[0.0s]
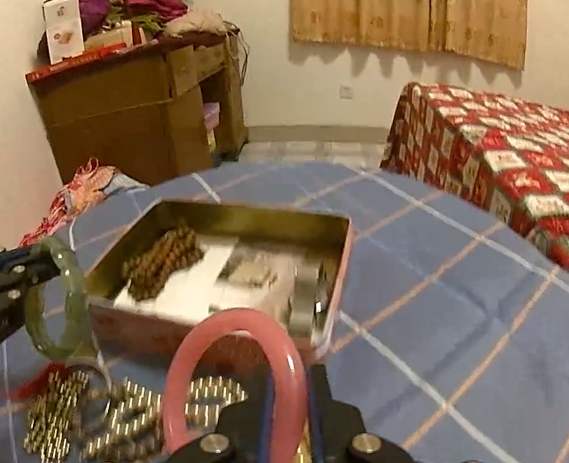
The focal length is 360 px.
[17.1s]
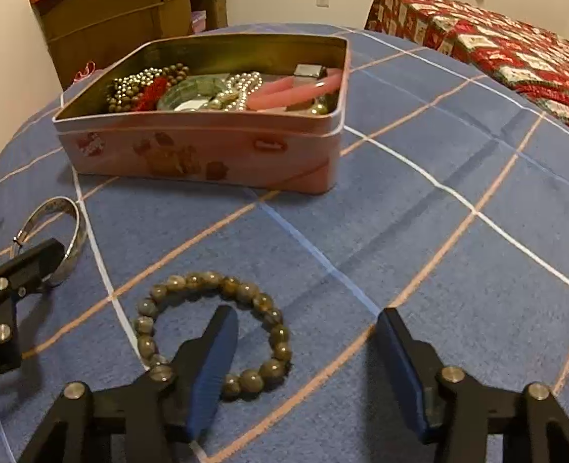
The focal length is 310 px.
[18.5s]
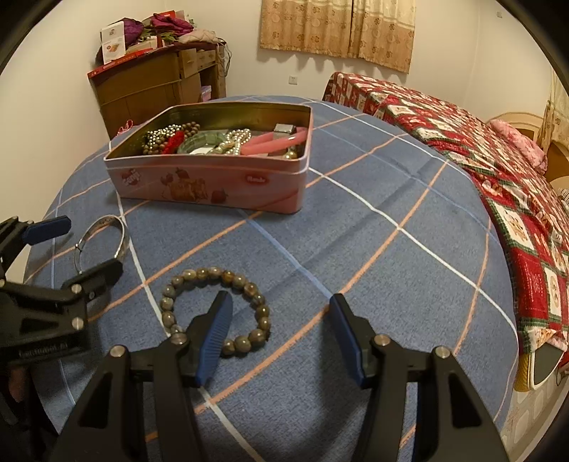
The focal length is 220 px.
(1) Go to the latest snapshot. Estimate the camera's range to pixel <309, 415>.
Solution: 8.2 centimetres
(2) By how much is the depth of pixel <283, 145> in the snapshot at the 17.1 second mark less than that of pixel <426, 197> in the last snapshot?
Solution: 4.1 centimetres
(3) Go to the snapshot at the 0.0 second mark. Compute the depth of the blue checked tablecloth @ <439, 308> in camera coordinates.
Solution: 27.1 centimetres
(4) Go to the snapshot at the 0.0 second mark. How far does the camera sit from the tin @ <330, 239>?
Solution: 33.2 centimetres
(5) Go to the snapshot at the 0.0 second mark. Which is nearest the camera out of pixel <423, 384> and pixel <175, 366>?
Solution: pixel <175, 366>
